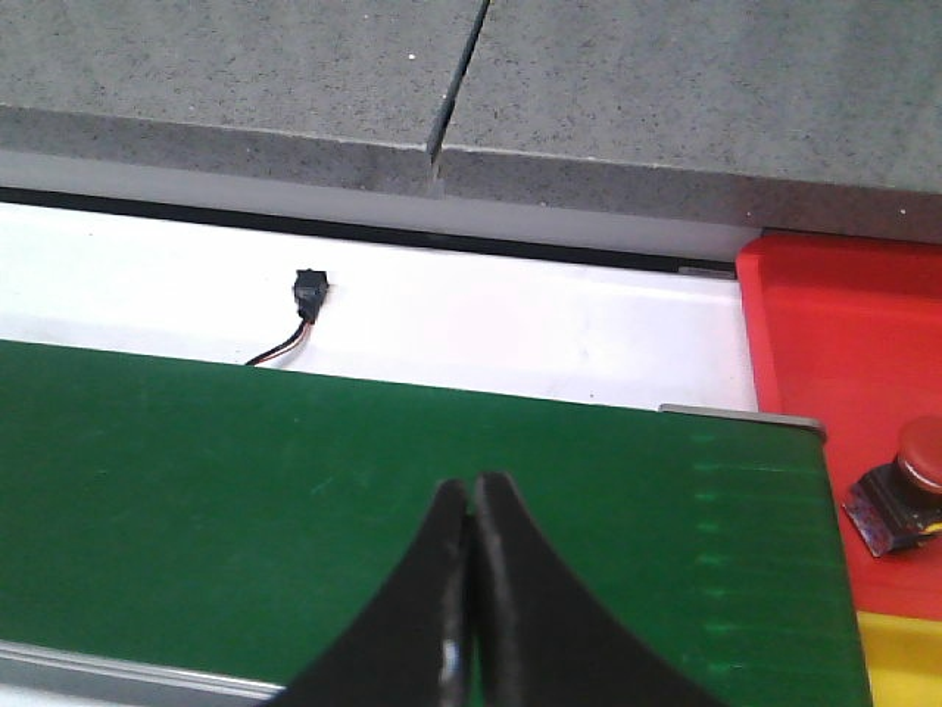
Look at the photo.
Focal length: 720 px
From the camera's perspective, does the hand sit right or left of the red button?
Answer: left
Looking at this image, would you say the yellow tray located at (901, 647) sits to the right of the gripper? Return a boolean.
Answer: true
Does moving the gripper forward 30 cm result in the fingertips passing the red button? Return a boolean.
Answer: true
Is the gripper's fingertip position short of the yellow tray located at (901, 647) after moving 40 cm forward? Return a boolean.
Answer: false
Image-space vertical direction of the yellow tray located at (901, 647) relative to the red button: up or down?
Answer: down
